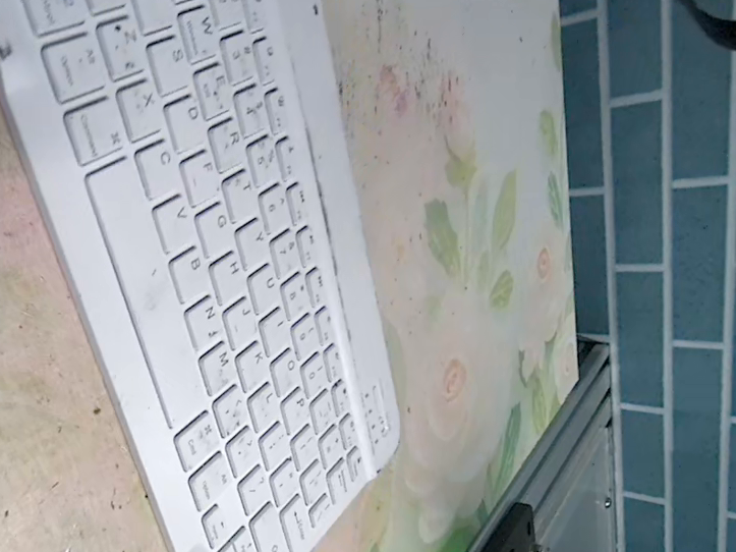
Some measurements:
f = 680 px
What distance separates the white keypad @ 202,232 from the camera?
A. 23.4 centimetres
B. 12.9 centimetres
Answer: A
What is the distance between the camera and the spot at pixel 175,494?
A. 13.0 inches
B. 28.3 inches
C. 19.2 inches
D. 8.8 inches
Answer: D
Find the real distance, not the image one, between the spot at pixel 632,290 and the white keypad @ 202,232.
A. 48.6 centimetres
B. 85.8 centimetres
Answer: A
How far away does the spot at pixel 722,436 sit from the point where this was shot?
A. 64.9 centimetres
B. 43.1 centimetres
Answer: A
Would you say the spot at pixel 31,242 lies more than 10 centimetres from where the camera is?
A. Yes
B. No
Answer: A
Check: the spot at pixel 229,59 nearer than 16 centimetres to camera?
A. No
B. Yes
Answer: A
